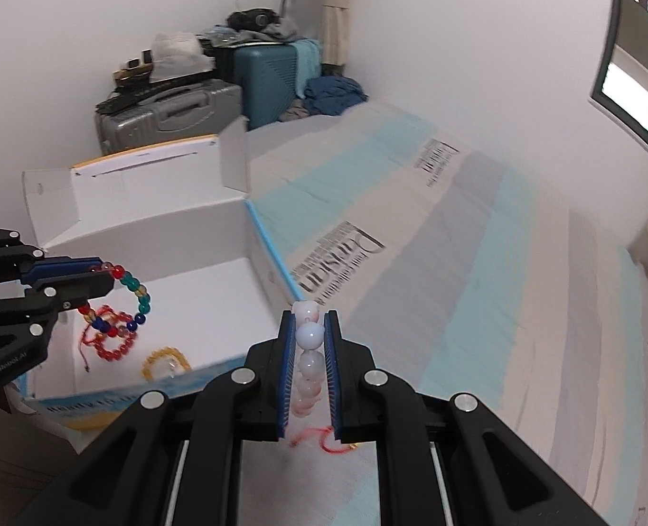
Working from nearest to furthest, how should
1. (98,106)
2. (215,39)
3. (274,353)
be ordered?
(274,353) → (98,106) → (215,39)

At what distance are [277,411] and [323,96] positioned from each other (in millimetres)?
1098

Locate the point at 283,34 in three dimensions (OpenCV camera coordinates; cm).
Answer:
(-13.3, -78.2, 77.2)

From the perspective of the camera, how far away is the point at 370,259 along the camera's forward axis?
533mm

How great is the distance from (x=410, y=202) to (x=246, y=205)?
0.434m

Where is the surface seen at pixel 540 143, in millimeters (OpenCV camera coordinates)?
(778, -411, 765)

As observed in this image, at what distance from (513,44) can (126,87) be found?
1224 mm

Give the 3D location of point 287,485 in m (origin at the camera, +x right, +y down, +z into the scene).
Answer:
(-0.037, 0.254, 0.259)

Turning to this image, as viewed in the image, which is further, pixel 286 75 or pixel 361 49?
pixel 361 49

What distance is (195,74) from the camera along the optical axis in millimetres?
683

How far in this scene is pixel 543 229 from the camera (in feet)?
2.274

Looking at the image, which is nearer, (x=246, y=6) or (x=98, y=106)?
(x=98, y=106)

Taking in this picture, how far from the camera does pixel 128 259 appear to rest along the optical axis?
1.195ft

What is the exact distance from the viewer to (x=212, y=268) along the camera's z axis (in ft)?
1.483

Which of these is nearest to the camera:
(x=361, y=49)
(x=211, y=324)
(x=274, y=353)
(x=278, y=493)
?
(x=274, y=353)

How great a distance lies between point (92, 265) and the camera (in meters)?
0.141

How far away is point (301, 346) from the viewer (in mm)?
119

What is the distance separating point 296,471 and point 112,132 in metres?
0.797

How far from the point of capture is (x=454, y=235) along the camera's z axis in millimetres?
627

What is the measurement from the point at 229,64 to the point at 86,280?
0.931 metres

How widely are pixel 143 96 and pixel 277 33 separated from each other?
50.8 cm

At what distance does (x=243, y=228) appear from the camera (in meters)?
0.435

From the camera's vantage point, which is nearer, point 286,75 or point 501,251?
point 501,251
